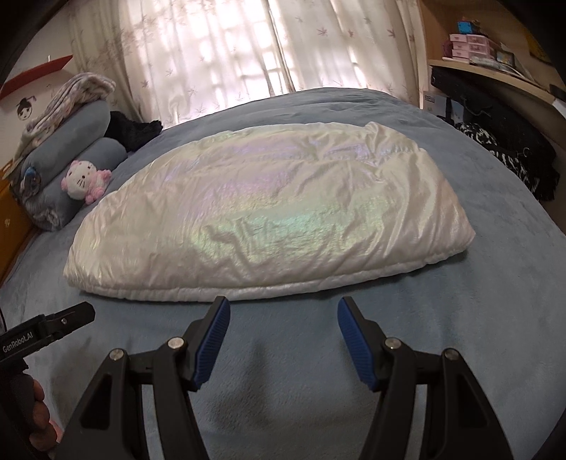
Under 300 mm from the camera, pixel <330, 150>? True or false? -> true
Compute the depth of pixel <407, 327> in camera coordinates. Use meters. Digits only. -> 0.147
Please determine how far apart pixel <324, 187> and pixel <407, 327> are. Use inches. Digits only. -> 5.8
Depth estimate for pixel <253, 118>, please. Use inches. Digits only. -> 27.4
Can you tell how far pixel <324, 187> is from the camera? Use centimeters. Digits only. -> 20.0
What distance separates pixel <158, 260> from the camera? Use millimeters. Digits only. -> 190
